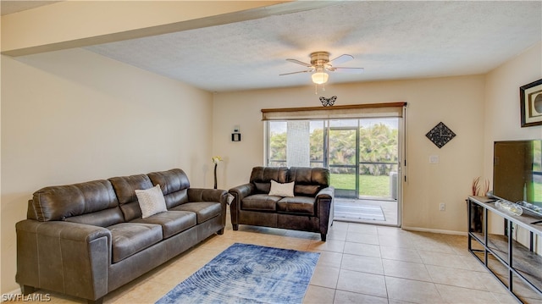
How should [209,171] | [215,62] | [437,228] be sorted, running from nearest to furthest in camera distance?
[215,62] → [437,228] → [209,171]

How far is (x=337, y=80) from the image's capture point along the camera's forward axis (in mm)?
4629

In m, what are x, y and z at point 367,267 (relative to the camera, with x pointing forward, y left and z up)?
(3.12, -1.12, -1.34)

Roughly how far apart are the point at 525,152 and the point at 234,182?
14.8 ft

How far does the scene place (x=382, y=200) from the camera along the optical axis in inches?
263

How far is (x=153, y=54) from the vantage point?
11.0 feet

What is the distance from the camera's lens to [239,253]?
11.4 feet

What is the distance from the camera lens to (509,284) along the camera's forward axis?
103 inches

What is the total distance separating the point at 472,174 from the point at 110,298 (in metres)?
5.11

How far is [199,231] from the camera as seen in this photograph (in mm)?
3615

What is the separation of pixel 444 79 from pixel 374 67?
1.42 metres

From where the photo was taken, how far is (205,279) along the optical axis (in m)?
2.82

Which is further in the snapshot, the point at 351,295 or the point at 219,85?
the point at 219,85

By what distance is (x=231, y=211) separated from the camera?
14.5ft

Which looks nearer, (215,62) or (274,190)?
(215,62)

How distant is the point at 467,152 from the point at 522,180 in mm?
1681

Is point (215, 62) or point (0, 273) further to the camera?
point (215, 62)

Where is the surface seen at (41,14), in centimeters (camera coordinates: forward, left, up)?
(226, 193, 115)

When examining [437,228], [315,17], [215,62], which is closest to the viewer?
[315,17]

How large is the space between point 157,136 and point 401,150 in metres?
4.09

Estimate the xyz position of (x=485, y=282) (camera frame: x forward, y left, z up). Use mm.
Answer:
(2770, -2212, -1344)

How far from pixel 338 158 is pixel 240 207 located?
119 inches

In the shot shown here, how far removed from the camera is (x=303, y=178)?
471 cm
